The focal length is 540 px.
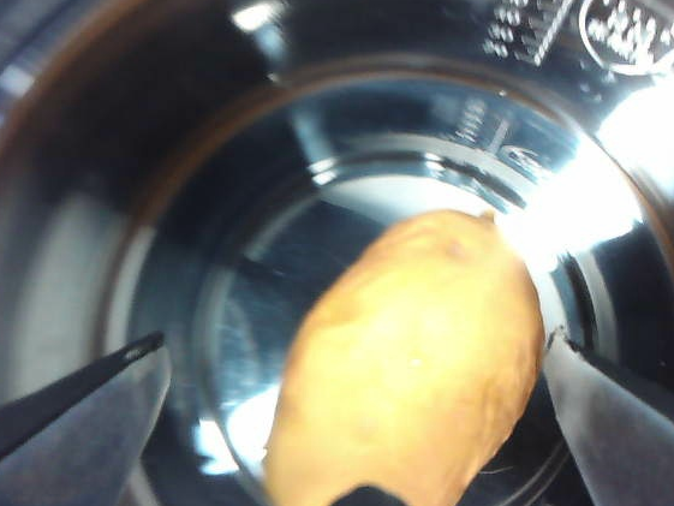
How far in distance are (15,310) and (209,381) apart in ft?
0.247

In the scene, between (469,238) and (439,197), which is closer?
(469,238)

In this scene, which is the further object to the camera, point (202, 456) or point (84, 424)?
point (202, 456)

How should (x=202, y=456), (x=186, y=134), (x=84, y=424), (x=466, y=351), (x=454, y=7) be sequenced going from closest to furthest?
(x=84, y=424), (x=466, y=351), (x=454, y=7), (x=186, y=134), (x=202, y=456)

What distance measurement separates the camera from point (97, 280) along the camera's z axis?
0.172 m

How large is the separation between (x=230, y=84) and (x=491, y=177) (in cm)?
9.6

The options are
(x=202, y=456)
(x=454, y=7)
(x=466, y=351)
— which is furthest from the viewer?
(x=202, y=456)

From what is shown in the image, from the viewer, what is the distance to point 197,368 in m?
0.200

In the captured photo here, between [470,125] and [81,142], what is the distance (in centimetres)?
11.9

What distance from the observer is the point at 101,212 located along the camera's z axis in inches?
6.54

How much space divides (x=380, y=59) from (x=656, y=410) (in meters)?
0.118

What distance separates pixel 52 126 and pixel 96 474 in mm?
88

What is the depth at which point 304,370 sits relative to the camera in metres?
0.126

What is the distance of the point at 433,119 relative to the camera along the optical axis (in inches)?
7.27

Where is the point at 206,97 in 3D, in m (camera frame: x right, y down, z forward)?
(-0.039, -0.047, 0.164)

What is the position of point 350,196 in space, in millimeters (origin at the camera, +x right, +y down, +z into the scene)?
(5, -22, 208)

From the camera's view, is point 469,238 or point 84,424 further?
point 469,238

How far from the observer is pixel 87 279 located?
16.7 cm

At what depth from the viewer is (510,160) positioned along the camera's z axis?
0.603 ft

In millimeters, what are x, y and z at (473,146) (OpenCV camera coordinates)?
(48, -38, 189)

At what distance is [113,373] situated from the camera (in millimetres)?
107

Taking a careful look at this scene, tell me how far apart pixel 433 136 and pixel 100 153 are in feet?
0.355

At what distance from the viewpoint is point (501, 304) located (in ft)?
0.407
